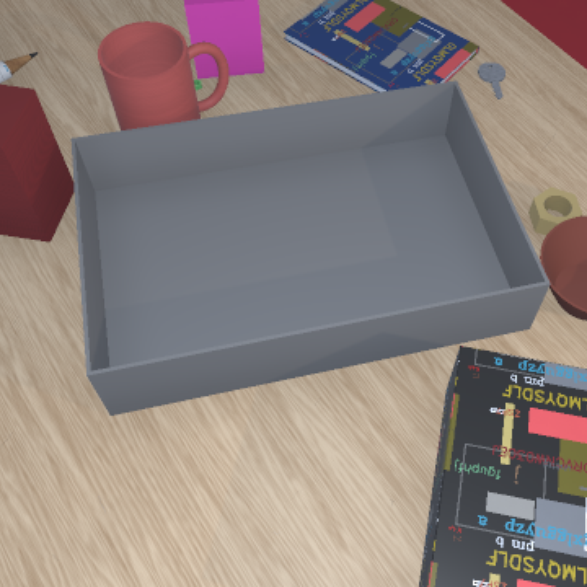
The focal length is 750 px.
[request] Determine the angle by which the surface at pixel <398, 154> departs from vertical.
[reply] 90°
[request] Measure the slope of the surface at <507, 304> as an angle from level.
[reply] 90°
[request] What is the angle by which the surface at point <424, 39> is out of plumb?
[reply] 90°
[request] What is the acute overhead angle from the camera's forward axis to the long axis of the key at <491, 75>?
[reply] 20°
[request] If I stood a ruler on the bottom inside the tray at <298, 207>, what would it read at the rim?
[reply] 6.5 cm
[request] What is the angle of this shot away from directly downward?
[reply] 33°
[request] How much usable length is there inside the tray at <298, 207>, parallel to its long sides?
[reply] 33.1 cm
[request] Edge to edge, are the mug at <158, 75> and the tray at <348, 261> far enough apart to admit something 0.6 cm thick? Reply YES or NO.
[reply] YES
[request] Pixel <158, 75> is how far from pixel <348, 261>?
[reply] 21.6 cm
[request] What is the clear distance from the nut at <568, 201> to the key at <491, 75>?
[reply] 13.5 cm
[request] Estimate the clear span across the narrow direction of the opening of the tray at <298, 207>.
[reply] 21.8 cm
